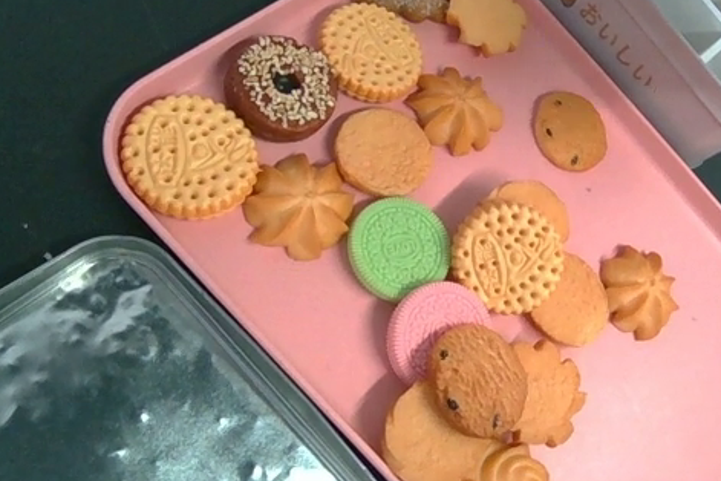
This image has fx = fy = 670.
A tray lid slides in from the camera's right side. Which is hidden last: the silver lid at (28, 422) or the loose cookies at (472, 251)? the silver lid
Which way, rightward or leftward in the camera's view, must the loose cookies at (472, 251) be slid to knock into the silver lid at (28, 422)? leftward
